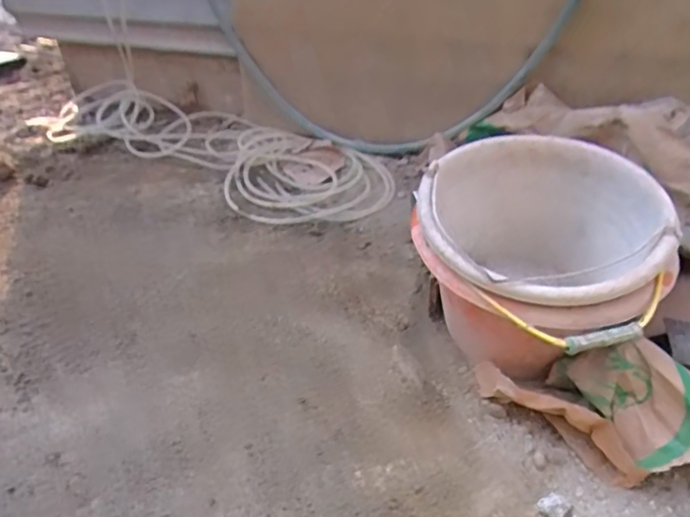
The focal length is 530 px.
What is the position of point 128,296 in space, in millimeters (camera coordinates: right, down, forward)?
(-358, 62, 872)

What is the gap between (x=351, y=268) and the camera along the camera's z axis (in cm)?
90.0

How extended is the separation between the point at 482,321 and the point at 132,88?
4.362 ft

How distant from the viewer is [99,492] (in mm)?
587

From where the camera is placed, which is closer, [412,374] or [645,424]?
[645,424]

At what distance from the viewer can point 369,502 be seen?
0.56 meters

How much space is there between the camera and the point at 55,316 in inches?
32.73

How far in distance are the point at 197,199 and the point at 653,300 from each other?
883 mm

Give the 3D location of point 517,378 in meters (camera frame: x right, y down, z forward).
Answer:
(0.219, 0.152, 0.669)

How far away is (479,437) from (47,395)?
0.56m

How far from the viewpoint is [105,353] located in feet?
2.51

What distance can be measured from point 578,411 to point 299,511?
312 millimetres

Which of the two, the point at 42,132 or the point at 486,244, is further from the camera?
the point at 42,132

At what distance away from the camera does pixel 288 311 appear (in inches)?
32.24

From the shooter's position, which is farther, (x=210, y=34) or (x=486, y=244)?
(x=210, y=34)

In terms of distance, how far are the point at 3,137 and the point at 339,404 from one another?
1.33 meters

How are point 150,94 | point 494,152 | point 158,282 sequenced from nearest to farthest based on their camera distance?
point 494,152 → point 158,282 → point 150,94

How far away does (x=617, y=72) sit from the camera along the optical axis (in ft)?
3.06

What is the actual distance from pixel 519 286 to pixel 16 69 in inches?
87.30

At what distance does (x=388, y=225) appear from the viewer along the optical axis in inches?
39.90

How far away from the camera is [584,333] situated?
51.1 centimetres

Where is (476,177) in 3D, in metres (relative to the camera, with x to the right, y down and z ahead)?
(0.177, -0.108, 0.709)

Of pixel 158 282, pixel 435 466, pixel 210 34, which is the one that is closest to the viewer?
pixel 435 466
